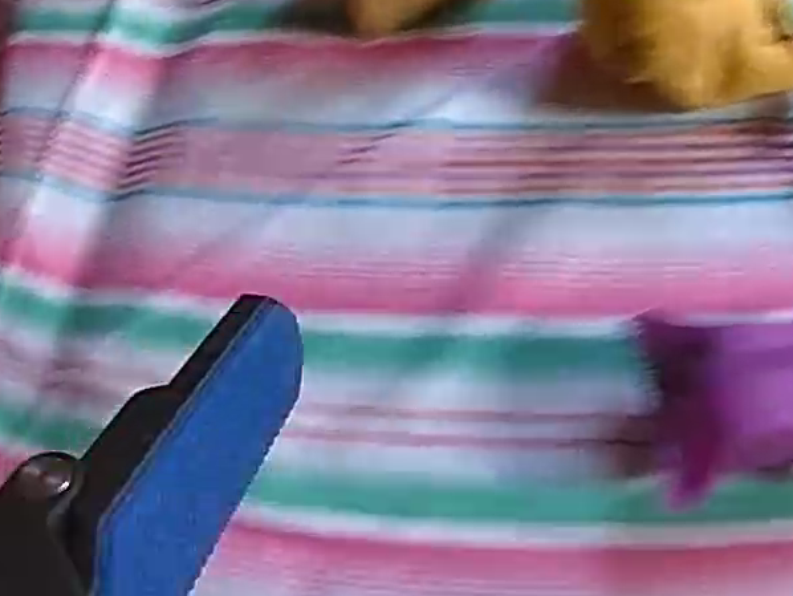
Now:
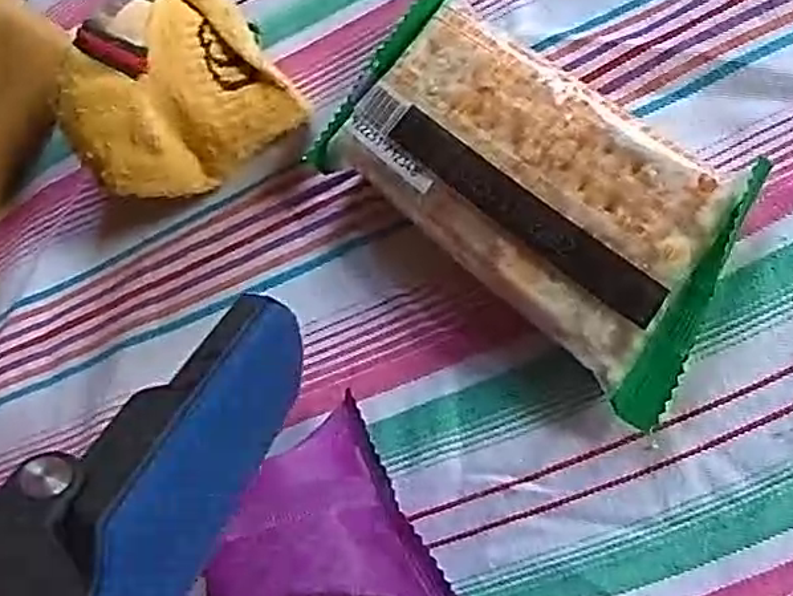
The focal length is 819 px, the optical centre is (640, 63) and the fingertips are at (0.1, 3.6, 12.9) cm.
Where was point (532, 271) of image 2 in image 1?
out of view
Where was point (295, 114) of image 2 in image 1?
out of view
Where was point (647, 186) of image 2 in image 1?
out of view
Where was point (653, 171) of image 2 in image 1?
out of view
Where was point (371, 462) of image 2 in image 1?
out of view
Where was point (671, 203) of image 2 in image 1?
out of view
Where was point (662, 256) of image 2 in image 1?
out of view
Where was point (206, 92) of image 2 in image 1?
[755, 34]
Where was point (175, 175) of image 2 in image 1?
[693, 85]
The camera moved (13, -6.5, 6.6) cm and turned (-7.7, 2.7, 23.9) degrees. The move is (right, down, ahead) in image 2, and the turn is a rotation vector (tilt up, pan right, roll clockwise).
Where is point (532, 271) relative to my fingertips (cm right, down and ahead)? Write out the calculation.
In image 1: out of view, so can't triangulate
Depth by eye ~ 16.9 cm
Right of the camera = (x - centre x) * depth / focal length = (532 - 640) * 16.9 / 819 = -2.2 cm
Down from the camera = (y - centre y) * depth / focal length = (271 - 63) * 16.9 / 819 = 4.3 cm
From the fingertips = (right, down, depth) - fingertips = (-2.2, 4.3, 16.9) - (0.1, 3.6, 12.9) = (-2.3, 0.7, 4.0) cm
Between the fingers? no
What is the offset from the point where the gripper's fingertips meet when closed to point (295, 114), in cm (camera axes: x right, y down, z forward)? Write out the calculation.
In image 1: out of view, so can't triangulate
Depth by eye ~ 20.9 cm
Right of the camera ~ -9.4 cm
Down from the camera ~ 1.4 cm
From the fingertips = (right, down, depth) - fingertips = (-9.4, 1.4, 20.9) - (0.1, 3.6, 12.9) = (-9.5, -2.2, 8.0) cm
Between the fingers? no
